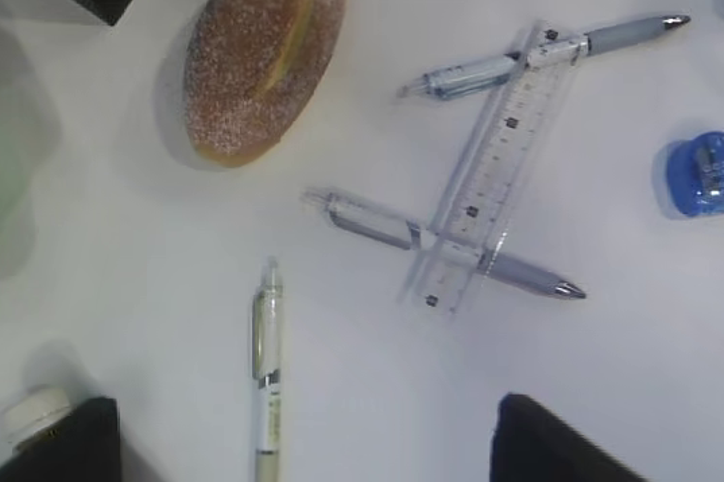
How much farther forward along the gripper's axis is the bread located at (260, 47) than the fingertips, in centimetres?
21.2 centimetres in the pointing direction.
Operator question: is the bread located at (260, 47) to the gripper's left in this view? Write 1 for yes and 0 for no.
1
